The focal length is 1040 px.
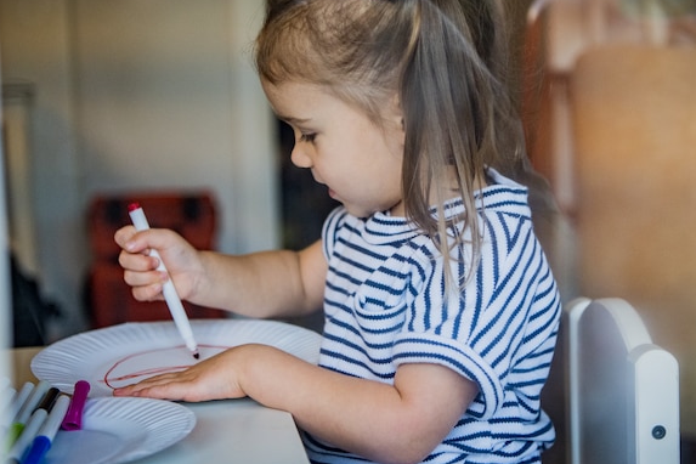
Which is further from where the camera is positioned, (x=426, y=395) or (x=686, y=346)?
(x=686, y=346)

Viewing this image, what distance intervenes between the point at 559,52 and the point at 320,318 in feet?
2.56

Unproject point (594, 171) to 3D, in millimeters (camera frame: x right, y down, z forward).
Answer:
(320, -78, 1347)

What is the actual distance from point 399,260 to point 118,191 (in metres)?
1.01

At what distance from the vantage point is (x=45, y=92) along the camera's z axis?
4.68ft

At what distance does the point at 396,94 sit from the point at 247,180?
130 centimetres

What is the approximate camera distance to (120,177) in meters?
1.69

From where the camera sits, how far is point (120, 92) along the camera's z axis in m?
1.78

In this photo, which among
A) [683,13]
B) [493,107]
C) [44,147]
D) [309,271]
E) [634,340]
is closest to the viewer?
[634,340]

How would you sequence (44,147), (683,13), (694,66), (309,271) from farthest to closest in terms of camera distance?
(683,13) → (44,147) → (694,66) → (309,271)

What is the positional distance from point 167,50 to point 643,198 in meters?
0.94

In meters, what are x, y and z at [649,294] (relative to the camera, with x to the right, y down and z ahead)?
(0.32, 0.07, 1.11)

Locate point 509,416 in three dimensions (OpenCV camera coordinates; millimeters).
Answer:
(129, 147, 833)

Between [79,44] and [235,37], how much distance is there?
260mm

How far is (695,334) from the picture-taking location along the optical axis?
1.12 m

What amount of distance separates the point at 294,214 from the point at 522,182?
928 millimetres

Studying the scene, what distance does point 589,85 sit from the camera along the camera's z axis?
4.54ft

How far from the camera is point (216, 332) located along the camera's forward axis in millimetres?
901

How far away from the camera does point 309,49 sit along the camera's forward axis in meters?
0.85

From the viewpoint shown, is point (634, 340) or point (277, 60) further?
point (277, 60)

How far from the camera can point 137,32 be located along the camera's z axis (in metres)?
1.97

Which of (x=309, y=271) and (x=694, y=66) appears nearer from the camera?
(x=309, y=271)

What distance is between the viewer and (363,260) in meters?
0.92
